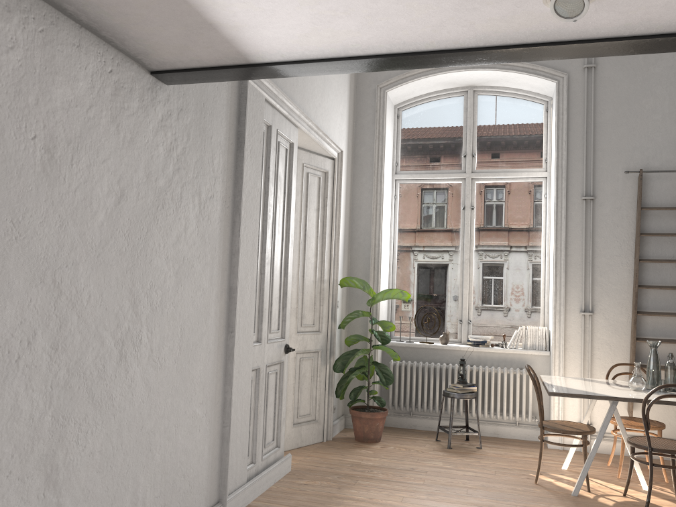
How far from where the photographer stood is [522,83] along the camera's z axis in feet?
21.6

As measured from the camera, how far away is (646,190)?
19.3ft

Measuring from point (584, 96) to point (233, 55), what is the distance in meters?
4.66

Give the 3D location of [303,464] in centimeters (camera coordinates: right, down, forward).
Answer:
(-29, 178, 501)

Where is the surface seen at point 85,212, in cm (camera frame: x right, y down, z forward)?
(-103, -17, 243)

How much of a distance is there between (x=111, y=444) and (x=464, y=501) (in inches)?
104

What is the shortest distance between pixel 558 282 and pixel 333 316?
2.31 m

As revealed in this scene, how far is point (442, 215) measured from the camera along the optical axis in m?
6.91

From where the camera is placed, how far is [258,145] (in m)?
4.13

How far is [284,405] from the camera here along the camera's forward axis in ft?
15.7

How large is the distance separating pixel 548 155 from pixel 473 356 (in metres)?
2.38

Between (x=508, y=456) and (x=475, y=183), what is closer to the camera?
(x=508, y=456)

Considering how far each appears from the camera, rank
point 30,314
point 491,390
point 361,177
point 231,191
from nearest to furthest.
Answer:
1. point 30,314
2. point 231,191
3. point 491,390
4. point 361,177

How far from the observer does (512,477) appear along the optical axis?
16.0 feet

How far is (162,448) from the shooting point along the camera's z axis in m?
3.02

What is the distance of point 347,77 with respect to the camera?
21.1 feet

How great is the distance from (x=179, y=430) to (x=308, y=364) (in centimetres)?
258

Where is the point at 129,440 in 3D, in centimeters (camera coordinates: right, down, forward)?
(-97, 87, 274)

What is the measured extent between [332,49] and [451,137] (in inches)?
184

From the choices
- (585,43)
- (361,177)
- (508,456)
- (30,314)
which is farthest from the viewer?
(361,177)

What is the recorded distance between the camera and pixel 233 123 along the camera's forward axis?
375 centimetres

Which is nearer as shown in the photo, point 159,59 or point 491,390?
point 159,59

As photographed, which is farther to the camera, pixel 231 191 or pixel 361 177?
pixel 361 177
